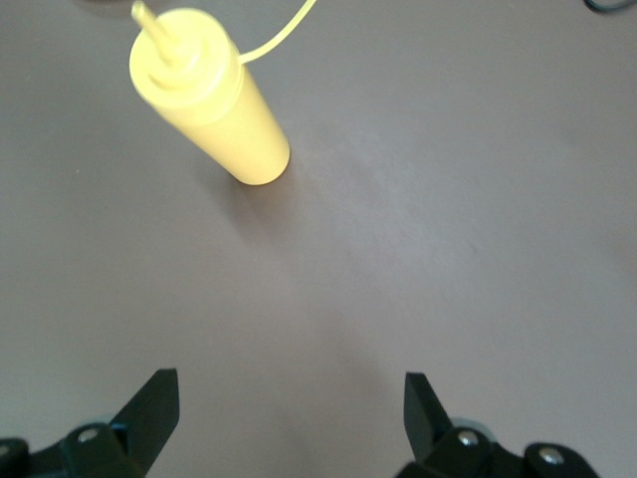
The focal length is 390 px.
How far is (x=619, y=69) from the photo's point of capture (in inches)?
13.55

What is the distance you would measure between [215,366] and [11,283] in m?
0.241

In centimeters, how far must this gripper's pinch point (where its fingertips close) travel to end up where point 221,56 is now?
17.7

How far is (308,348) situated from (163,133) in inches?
10.30

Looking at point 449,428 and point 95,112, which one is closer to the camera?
point 449,428

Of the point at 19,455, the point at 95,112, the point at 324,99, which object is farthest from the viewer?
the point at 95,112

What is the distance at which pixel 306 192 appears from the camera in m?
0.369

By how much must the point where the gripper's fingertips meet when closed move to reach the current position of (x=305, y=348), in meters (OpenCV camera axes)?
(-0.004, 0.038, 0.188)

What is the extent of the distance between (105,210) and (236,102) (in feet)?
0.787

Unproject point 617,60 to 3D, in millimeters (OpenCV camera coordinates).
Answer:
(268, -163, 345)

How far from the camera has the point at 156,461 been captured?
35.8cm

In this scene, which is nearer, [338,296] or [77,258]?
[338,296]

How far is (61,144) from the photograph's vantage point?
41.2cm

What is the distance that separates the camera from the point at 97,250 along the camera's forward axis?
1.285 ft

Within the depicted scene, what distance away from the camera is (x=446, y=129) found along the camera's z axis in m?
0.359

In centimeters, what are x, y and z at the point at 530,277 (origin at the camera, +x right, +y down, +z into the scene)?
(18.3, 3.2, 33.3)

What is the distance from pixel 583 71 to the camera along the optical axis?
1.143ft

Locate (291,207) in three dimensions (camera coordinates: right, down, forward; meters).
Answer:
(-0.028, -0.032, 0.370)

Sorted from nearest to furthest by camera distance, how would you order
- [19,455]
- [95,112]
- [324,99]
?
[19,455] → [324,99] → [95,112]

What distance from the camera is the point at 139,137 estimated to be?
15.77 inches

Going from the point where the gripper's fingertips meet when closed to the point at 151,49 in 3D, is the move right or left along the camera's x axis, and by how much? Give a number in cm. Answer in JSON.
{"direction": "left", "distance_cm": 8.2}

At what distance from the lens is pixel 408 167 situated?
0.359 metres

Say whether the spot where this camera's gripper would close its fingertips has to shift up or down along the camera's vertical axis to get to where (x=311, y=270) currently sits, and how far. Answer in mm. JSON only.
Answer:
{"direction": "up", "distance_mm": 32}

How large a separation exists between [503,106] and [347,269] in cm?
20.9

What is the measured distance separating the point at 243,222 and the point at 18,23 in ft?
1.187

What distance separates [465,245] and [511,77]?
16.5 cm

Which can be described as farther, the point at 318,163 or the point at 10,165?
the point at 10,165
